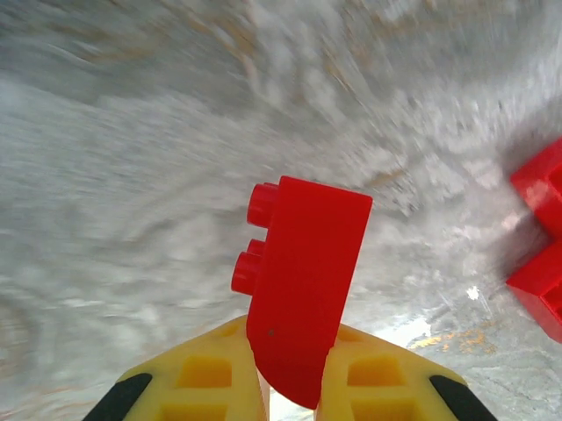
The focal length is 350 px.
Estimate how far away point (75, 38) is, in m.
0.137
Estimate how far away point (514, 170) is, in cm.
14.2
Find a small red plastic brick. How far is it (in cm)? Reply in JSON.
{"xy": [537, 282], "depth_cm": 12.8}
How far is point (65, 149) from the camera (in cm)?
13.9
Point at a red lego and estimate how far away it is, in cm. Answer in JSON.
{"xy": [295, 275], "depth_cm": 6.8}
